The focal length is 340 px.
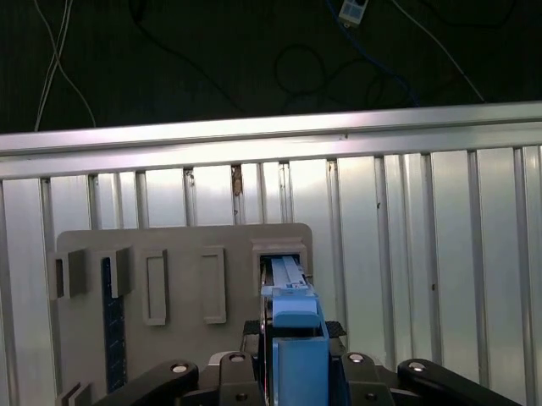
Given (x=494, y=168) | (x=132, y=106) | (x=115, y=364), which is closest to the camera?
(x=115, y=364)

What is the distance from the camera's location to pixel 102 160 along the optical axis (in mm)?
278

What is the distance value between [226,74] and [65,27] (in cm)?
55.6

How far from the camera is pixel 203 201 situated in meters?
0.279

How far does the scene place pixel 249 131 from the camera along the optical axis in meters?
0.278

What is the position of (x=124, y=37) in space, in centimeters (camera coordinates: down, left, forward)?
(-56.0, 47.6, 110.1)

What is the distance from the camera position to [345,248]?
28.2 centimetres

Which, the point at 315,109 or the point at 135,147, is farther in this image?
the point at 315,109

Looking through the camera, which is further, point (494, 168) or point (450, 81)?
point (450, 81)

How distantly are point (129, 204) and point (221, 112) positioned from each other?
890 millimetres

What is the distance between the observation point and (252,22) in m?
1.101

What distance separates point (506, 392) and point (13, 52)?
1490 millimetres

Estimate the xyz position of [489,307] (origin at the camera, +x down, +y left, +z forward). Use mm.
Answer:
(86, -187, 283)

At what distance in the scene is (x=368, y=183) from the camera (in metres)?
0.282

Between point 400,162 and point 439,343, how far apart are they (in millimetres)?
158

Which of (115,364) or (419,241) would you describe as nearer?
(115,364)

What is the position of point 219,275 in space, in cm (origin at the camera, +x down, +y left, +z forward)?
(5.4, 3.9, 26.5)

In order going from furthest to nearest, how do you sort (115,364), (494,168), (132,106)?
(132,106) → (494,168) → (115,364)

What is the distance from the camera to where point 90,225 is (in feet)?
0.911

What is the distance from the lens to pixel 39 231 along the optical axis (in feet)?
0.914

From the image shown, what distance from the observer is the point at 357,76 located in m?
1.113

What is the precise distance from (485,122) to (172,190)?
0.268 metres

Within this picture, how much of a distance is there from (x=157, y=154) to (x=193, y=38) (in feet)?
3.218
